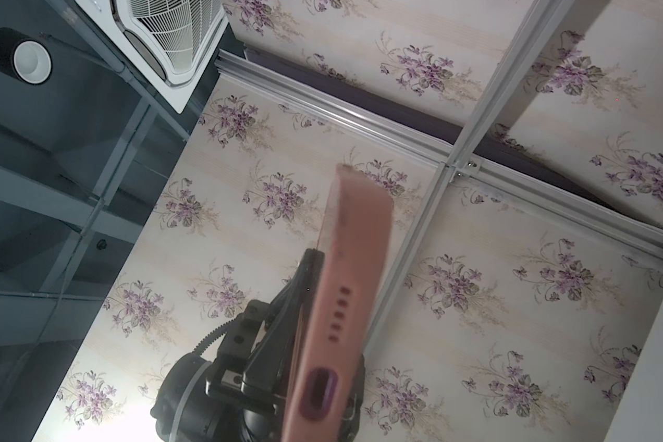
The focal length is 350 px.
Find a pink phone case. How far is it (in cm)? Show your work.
Pixel: (355, 232)
Edges: (301, 335), (361, 349)
Size in the image = sqrt((361 - 301)^2 + (349 - 335)^2) = 62 px
Physical size: about 1.1 cm
Distance = focal length * physical size / size in the image = 350 * 1.1 / 62 = 6.2 cm
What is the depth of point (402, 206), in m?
0.72
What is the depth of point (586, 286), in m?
0.64
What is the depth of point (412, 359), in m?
0.68
